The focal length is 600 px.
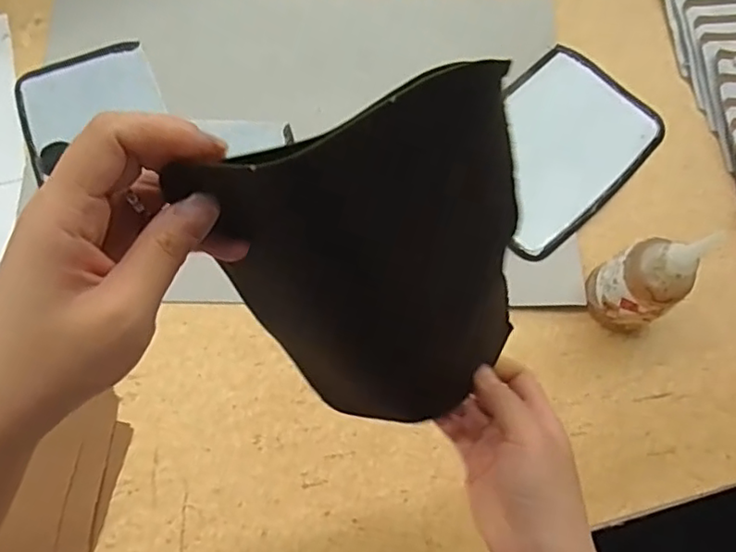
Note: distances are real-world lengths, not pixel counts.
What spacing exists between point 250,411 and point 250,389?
2.0 centimetres

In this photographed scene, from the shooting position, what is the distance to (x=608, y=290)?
0.531 m

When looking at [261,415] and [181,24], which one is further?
[181,24]

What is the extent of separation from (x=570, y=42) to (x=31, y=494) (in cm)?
68.6

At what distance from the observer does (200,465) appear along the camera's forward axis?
52.0cm

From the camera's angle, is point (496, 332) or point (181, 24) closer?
point (496, 332)

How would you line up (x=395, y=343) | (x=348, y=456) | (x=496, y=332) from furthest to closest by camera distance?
(x=348, y=456) → (x=496, y=332) → (x=395, y=343)

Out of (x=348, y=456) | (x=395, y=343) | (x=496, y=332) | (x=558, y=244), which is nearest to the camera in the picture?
(x=395, y=343)

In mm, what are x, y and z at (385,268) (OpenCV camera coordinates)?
(8, -4, 285)

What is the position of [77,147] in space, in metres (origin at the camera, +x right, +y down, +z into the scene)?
(-0.098, -0.043, 0.199)

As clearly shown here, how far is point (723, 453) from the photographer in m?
0.537

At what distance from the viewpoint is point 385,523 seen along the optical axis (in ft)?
1.679

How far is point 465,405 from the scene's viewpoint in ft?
1.273

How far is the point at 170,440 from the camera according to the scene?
0.524 metres

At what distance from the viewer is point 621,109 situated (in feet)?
2.064

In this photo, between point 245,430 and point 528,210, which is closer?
point 245,430

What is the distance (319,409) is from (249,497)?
3.74 inches

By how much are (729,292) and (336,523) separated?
0.429 m

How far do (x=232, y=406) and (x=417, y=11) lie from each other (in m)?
0.396

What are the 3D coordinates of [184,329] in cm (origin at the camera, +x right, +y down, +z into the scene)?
(-17.1, 5.0, 55.4)

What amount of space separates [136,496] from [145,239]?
0.373 metres

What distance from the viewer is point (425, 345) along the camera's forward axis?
1.092 feet

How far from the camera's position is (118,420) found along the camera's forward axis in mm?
525
